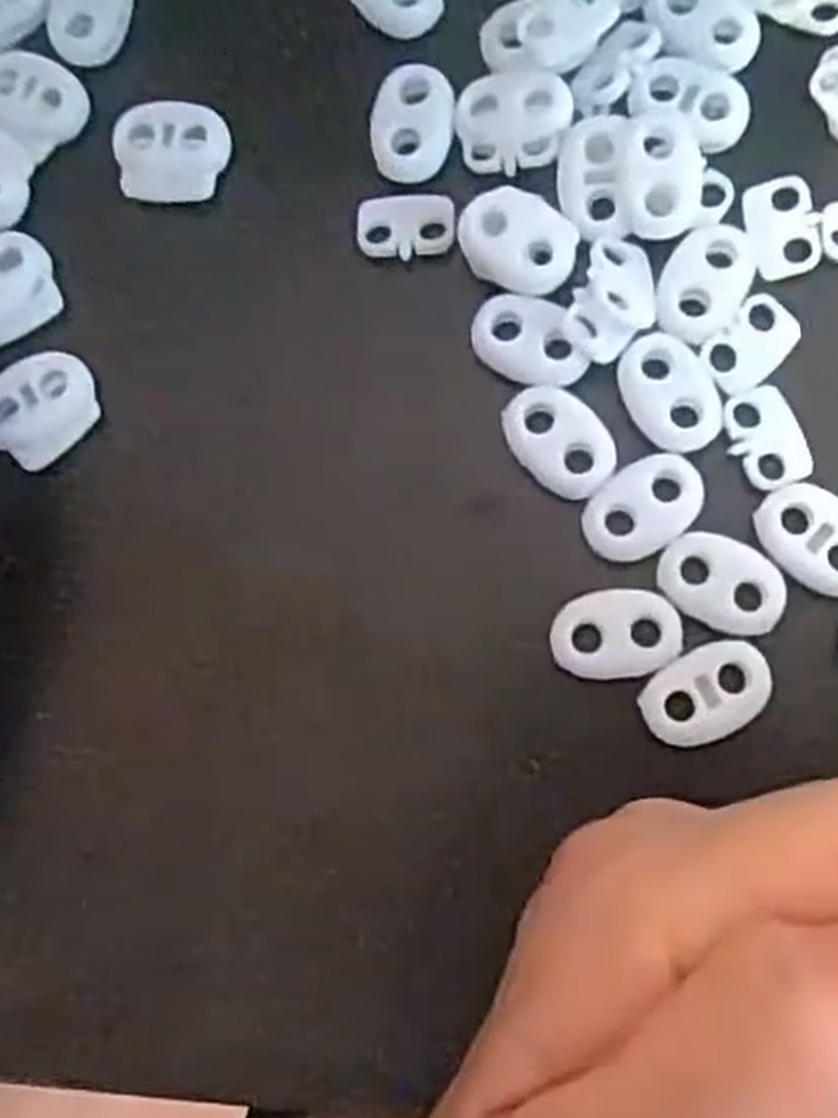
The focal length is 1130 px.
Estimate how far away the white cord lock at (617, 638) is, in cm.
19.6
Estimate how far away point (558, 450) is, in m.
0.199
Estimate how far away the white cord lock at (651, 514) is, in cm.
19.9
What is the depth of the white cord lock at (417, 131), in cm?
21.4
